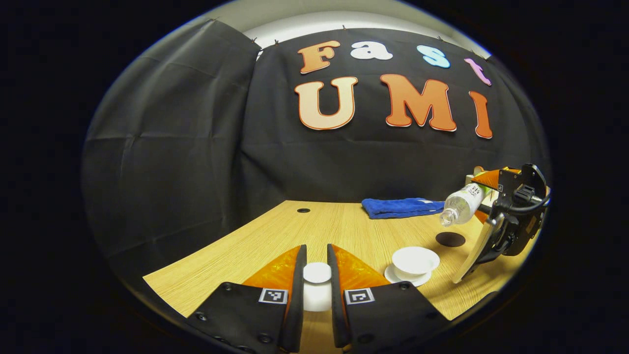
the cup at [414, 259] vs the lid at [317, 273], which is further away The cup.
For the spot at pixel [277, 103] and the towel at [400, 207], which is farther from the camera? The spot at pixel [277, 103].
Say the depth of the table at [275, 240]. ~39 cm.
What depth does the camera see the spot at pixel [239, 125] at? ~74 cm.
am i right that the spot at pixel [390, 277] is further from camera than the spot at pixel [342, 180]
(Y/N) N.
